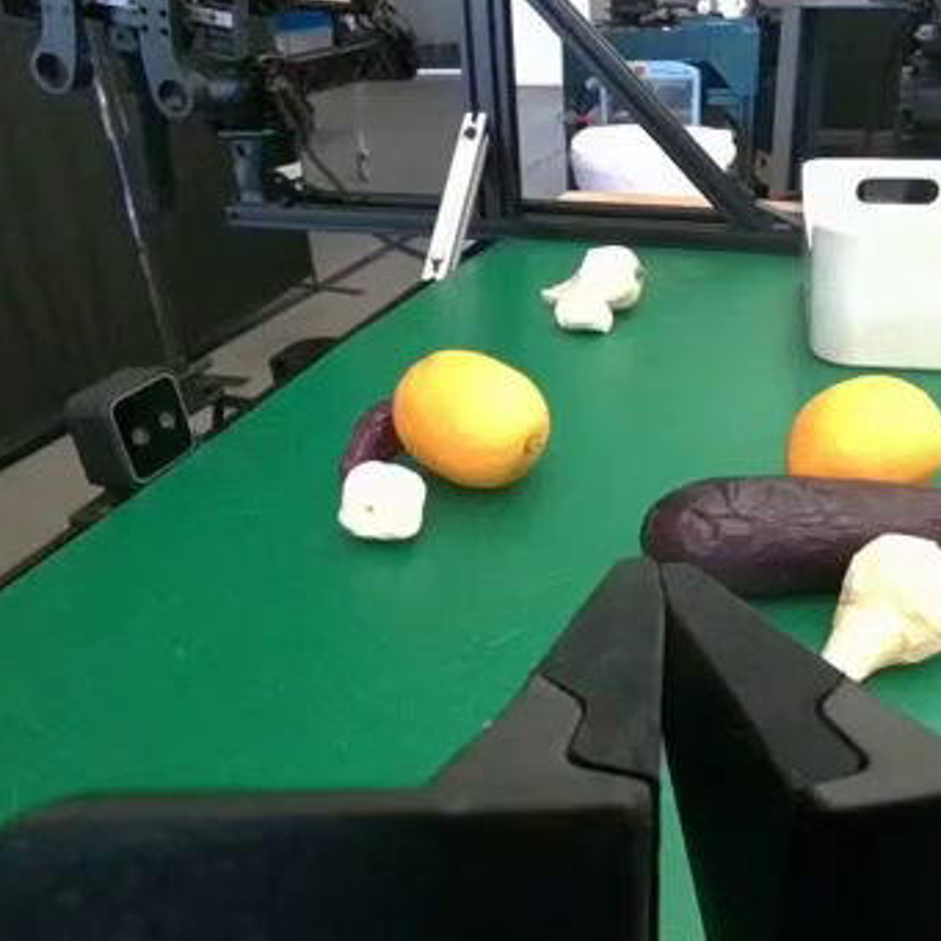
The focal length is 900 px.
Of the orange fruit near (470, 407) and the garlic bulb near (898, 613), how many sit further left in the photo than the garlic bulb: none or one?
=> One
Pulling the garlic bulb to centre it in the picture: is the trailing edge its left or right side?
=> Right
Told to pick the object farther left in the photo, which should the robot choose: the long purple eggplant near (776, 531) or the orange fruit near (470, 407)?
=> The orange fruit
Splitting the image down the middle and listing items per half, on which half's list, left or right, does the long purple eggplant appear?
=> Right
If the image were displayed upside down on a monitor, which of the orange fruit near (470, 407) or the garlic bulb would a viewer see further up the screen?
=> The garlic bulb
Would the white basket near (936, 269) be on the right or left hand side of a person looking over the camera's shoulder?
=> Right
